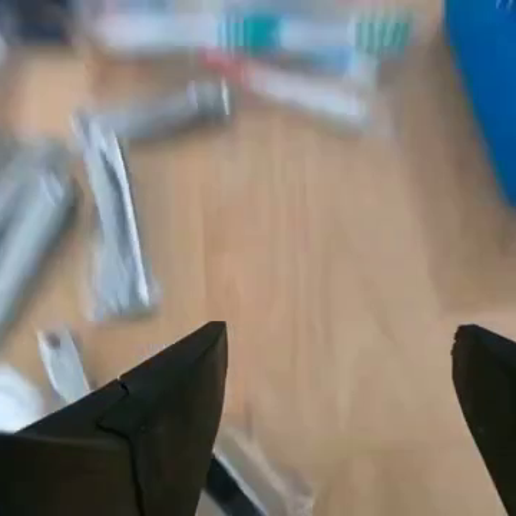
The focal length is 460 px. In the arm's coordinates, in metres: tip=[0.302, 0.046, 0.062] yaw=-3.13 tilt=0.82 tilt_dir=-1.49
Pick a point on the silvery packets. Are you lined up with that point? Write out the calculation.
Silvery packets: pixel (19, 245)
Where the gripper would land, going straight down: (334, 391)
Gap right in the image ≈ -0.131 m
Gap up in the image ≈ 0.060 m
Image right, in the arm's axes = (cos(yaw), sin(yaw)) = (cos(-3.13), sin(-3.13)) = (-1.000, -0.012)
Image up, in the arm's axes = (-sin(yaw), cos(yaw)) = (0.012, -1.000)
Move = gap right × image right + gap up × image up = -0.131 × (-1.000, -0.012) + 0.060 × (0.012, -1.000) = (0.132, -0.058) m
Target = tip + move = (0.302, 0.046) + (0.132, -0.058) = (0.434, -0.012) m
Length of the move = √(0.132² + (-0.058)²) = 0.144 m
Lined up (within 0.02 m)? 0.144 ≥ 0.02, so no
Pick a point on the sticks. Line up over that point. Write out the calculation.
Sticks: pixel (260, 35)
Where the gripper would land, going straight down: (334, 391)
Gap right in the image ≈ -0.030 m
Gap up in the image ≈ 0.168 m
Image right, in the arm's axes = (cos(yaw), sin(yaw)) = (cos(-3.13), sin(-3.13)) = (-1.000, -0.012)
Image up, in the arm's axes = (-sin(yaw), cos(yaw)) = (0.012, -1.000)
Move = gap right × image right + gap up × image up = -0.030 × (-1.000, -0.012) + 0.168 × (0.012, -1.000) = (0.032, -0.168) m
Target = tip + move = (0.302, 0.046) + (0.032, -0.168) = (0.334, -0.122) m
Length of the move = √(0.032² + (-0.168)²) = 0.171 m
Lined up already (within 0.02 m)? 0.171 ≥ 0.02, so no
